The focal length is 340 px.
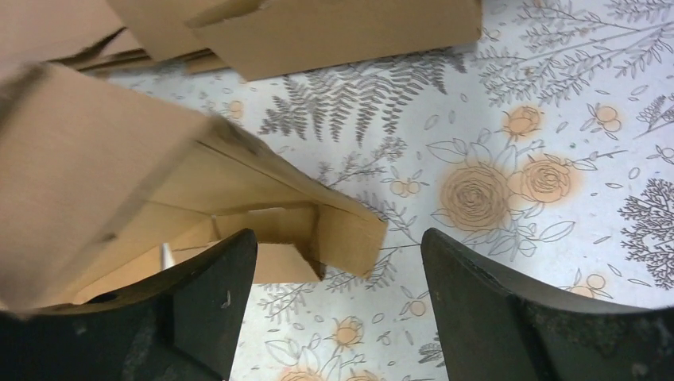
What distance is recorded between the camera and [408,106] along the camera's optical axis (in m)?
0.237

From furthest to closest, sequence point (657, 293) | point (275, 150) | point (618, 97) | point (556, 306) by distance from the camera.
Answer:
point (275, 150), point (618, 97), point (657, 293), point (556, 306)

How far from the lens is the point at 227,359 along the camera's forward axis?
0.370 feet

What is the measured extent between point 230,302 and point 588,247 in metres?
0.192

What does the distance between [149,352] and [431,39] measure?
210mm

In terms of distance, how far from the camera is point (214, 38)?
0.760 ft

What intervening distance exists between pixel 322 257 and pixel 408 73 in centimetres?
14.2

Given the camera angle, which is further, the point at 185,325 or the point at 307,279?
the point at 307,279

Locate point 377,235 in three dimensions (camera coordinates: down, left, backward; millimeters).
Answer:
(27, -25, -225)

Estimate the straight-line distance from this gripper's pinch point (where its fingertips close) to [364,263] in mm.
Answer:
81

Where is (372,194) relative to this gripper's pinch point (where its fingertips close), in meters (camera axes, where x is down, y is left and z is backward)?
(-0.019, -0.022, -0.084)

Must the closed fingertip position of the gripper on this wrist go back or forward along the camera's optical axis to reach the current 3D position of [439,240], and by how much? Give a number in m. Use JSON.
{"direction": "back", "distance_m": 0.024}

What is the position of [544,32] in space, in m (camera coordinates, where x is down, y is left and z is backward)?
(-0.105, -0.132, -0.220)

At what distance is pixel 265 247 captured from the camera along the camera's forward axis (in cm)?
21.6

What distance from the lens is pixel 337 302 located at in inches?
8.89

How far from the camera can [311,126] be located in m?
0.256

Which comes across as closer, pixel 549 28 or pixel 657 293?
pixel 657 293

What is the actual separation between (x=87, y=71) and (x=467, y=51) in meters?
0.355

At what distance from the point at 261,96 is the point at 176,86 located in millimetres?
88

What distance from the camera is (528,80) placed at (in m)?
0.217

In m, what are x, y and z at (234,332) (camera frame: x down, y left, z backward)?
(0.048, 0.037, -0.120)

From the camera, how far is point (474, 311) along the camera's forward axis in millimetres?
91

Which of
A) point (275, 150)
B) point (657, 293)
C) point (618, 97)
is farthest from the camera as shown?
point (275, 150)

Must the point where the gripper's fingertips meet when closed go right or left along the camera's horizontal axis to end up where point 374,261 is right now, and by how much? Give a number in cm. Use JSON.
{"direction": "right", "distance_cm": 2.3}

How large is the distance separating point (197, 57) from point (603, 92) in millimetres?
291

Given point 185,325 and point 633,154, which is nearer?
point 185,325

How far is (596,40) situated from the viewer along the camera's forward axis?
0.689ft
